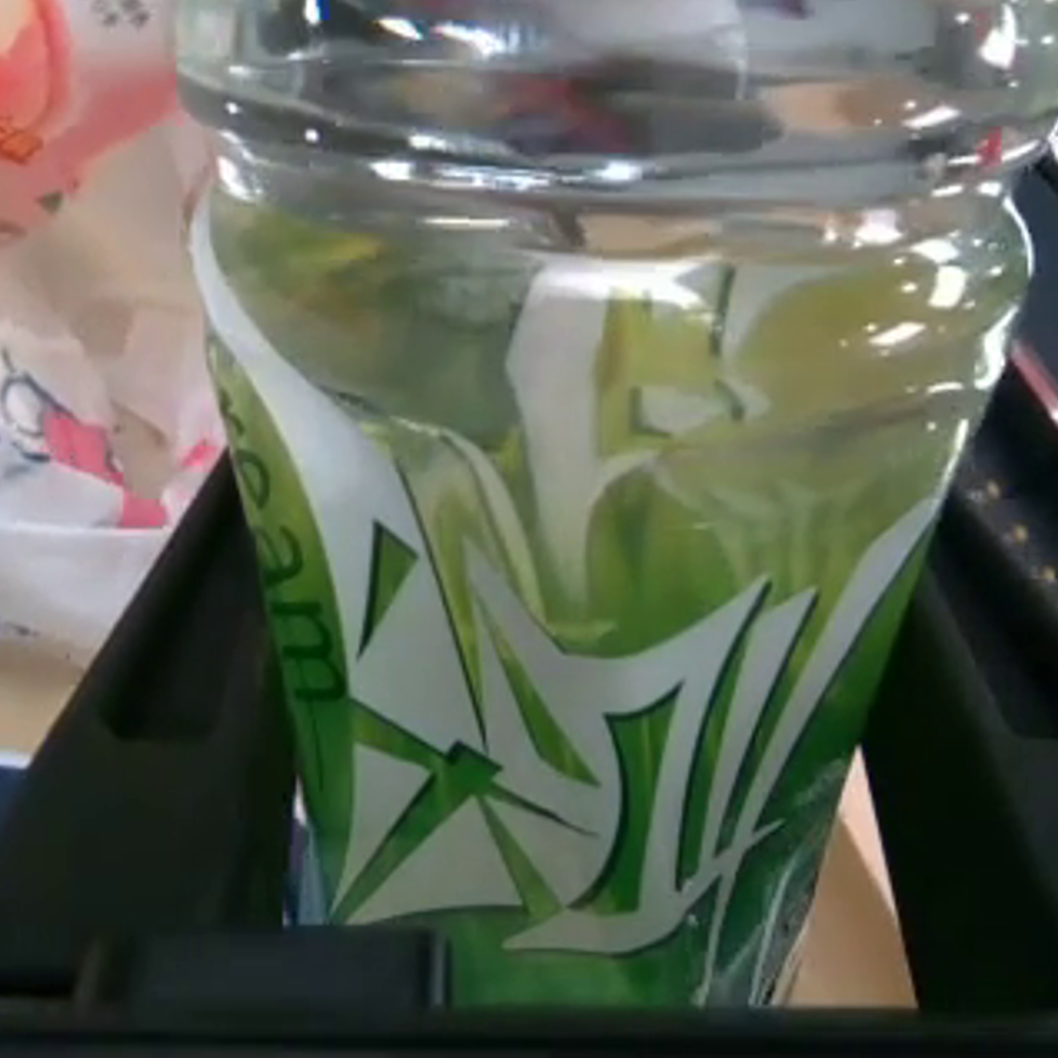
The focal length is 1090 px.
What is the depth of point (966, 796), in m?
0.080
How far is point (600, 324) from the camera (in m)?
0.069
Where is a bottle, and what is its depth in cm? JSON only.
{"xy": [633, 108], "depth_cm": 7.1}
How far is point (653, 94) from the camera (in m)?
0.070
